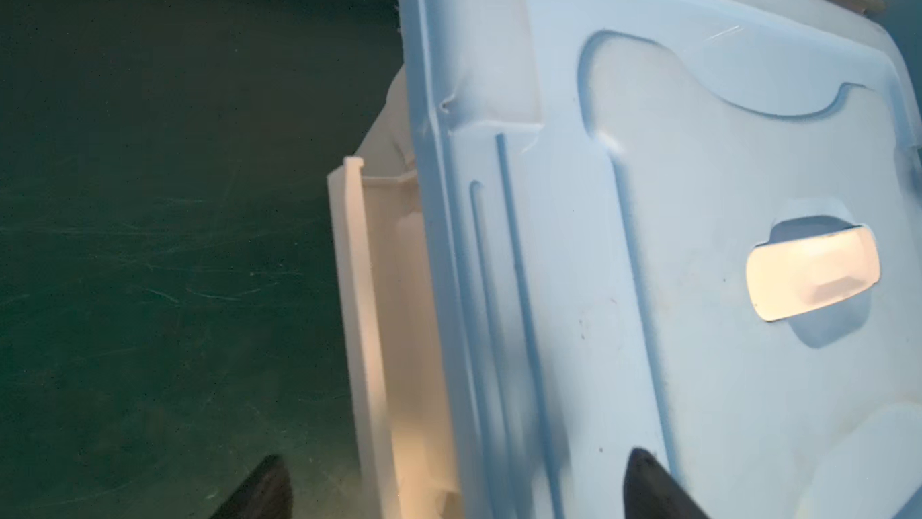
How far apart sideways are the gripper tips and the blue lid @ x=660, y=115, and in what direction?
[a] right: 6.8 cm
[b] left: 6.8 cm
a

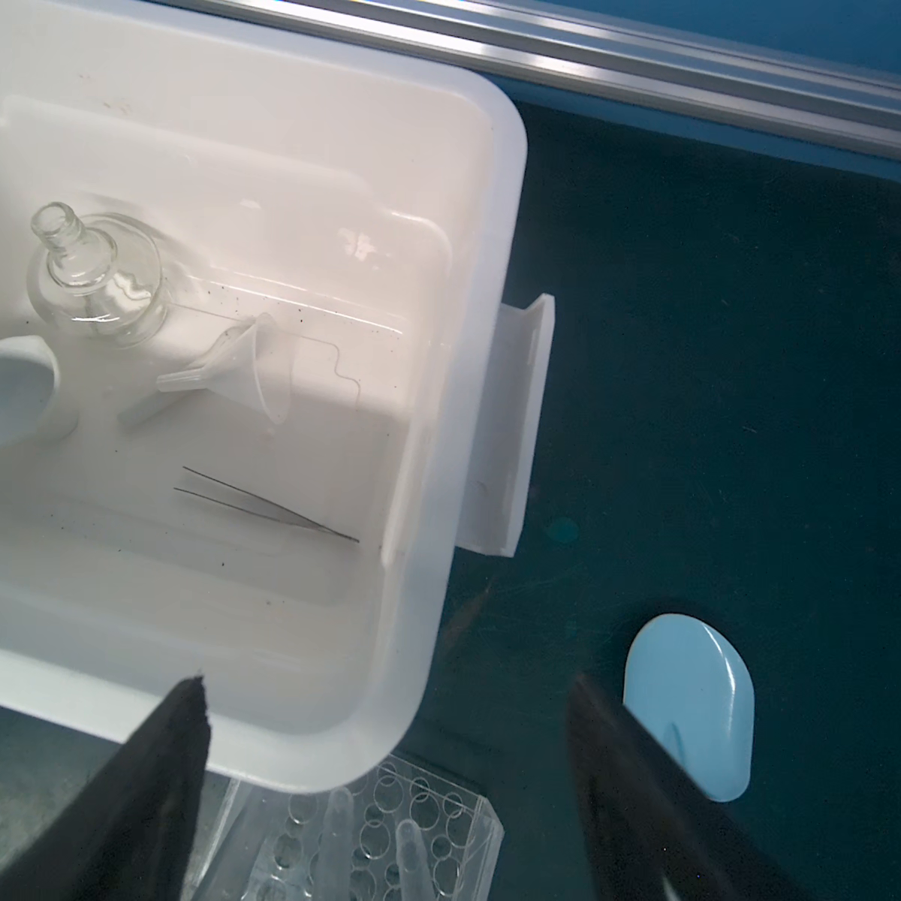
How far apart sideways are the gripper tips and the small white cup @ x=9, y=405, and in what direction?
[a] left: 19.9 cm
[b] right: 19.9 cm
a

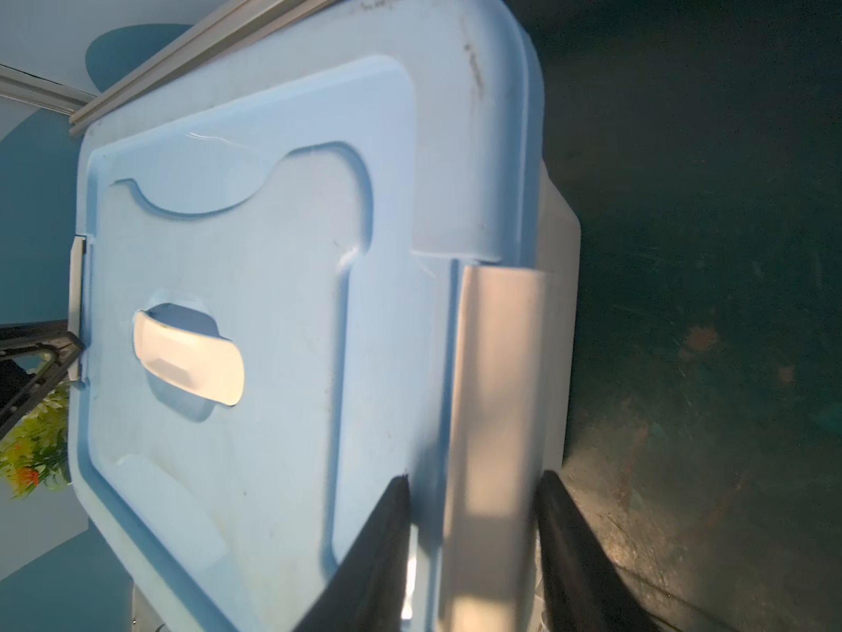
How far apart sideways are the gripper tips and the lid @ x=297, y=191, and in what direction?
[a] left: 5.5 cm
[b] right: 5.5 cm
a

